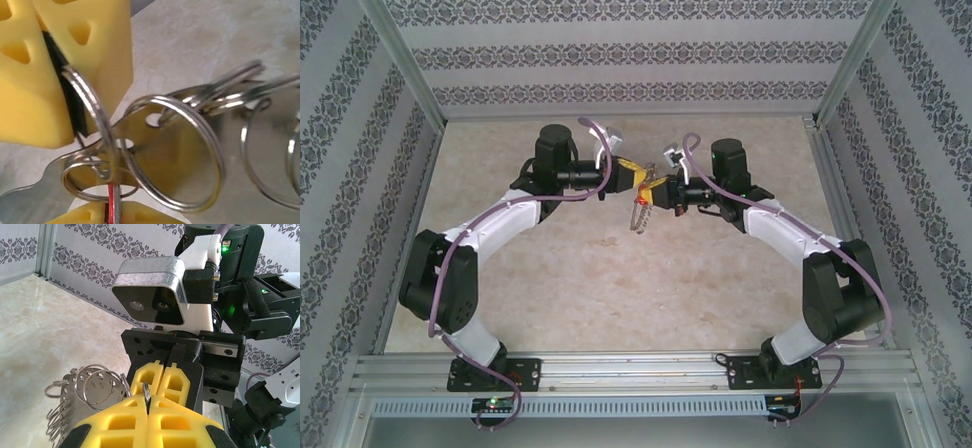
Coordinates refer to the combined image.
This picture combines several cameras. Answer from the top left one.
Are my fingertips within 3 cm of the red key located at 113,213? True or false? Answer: true
